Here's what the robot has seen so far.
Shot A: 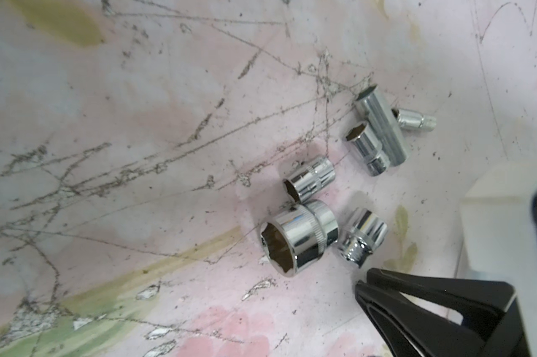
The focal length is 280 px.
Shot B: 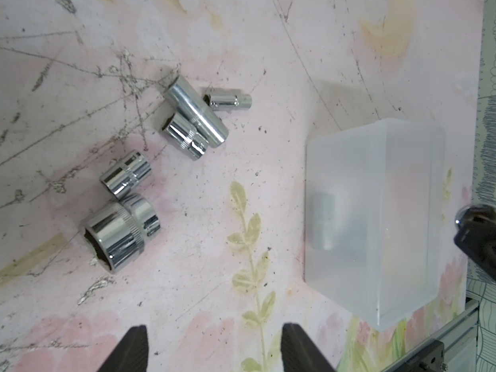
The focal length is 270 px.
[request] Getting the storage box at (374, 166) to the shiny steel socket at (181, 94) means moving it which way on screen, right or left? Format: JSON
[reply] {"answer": "left"}
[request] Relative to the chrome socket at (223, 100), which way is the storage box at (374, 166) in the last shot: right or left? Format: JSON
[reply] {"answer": "right"}
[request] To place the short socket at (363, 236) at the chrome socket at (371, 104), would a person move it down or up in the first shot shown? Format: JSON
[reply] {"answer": "up"}
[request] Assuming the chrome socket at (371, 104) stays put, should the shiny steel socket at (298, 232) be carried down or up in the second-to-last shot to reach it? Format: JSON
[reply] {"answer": "up"}
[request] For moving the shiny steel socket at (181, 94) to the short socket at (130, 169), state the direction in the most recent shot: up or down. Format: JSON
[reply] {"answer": "down"}
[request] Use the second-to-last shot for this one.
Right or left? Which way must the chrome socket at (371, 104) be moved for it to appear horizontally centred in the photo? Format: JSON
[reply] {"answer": "left"}
